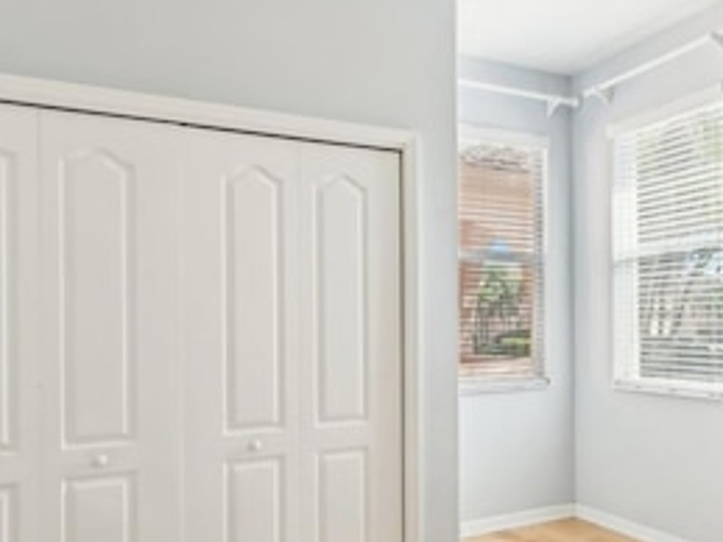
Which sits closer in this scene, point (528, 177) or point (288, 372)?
point (288, 372)

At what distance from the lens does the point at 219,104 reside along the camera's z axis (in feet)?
10.3

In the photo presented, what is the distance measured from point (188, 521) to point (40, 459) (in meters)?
0.56

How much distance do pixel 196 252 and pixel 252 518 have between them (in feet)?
3.54

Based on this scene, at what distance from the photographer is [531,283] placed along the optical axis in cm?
448

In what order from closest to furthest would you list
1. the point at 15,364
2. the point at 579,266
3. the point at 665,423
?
the point at 15,364
the point at 665,423
the point at 579,266

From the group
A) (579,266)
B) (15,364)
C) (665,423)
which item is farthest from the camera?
(579,266)

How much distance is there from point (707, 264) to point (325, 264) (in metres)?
1.89

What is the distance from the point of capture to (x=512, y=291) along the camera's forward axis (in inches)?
175

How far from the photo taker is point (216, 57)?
3182mm

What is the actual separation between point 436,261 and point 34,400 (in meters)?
1.66

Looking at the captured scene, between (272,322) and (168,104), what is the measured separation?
0.91 meters

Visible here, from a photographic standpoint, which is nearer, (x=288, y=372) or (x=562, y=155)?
(x=288, y=372)

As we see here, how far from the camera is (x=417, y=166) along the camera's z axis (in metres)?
3.43

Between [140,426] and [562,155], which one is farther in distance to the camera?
[562,155]

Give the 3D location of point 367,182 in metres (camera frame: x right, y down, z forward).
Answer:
(0.06, -0.38, 3.41)

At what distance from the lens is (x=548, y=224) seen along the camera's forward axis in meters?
4.50

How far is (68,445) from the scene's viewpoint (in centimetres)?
291

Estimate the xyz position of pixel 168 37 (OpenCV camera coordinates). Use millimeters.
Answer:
(-682, -876, 3129)

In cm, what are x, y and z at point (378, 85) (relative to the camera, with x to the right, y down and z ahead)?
(11, -82, 343)

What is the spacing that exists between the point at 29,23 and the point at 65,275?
0.88 meters

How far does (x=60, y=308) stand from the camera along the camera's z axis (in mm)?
2934

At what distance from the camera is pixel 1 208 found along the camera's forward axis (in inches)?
114
